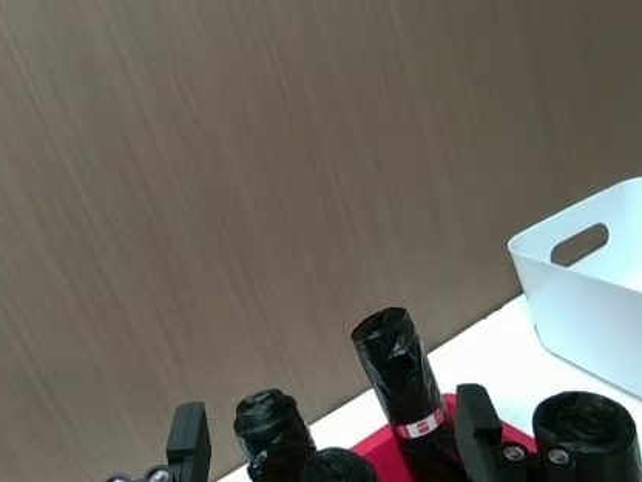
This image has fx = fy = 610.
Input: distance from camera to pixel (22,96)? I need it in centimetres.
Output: 45.6 cm.
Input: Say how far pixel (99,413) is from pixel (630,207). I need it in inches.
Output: Close to 22.0 in.
